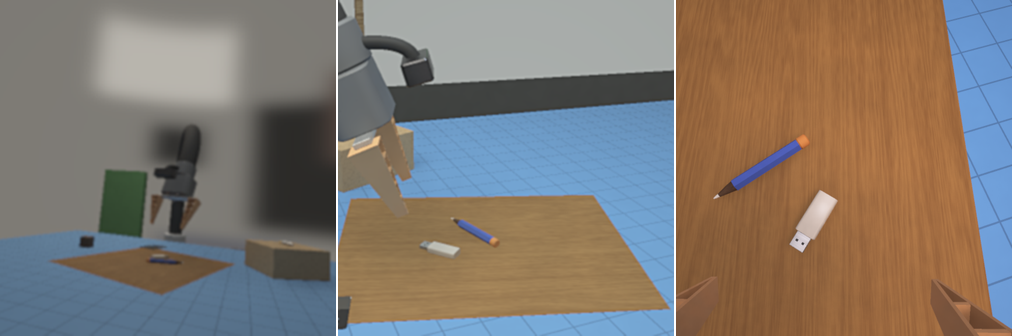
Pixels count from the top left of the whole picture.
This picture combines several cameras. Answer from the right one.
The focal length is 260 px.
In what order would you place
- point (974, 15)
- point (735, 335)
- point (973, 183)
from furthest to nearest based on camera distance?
point (974, 15) > point (973, 183) > point (735, 335)

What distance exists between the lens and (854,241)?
0.201 metres

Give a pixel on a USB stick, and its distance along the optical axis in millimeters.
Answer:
[812,220], 197 millimeters

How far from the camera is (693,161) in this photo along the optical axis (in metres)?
0.218

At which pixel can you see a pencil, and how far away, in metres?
(765, 165), 0.208 metres

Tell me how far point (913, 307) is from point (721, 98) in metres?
0.237

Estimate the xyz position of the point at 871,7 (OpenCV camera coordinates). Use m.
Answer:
(0.029, -0.168, 0.269)

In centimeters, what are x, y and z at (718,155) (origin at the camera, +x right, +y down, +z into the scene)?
(-10.7, -1.0, 22.0)

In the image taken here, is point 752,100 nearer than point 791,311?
No

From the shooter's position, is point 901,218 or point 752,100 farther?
point 752,100

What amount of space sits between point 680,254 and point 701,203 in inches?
1.60

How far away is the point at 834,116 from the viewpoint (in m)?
0.232

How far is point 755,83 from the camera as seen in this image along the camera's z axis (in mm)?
241

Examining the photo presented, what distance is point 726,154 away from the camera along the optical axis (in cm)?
22.1

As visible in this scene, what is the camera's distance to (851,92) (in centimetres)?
24.0

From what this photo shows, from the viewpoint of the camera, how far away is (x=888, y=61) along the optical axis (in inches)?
9.84

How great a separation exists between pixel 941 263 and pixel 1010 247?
5.6 centimetres

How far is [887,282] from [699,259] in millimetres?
143

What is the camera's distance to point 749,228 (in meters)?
0.203
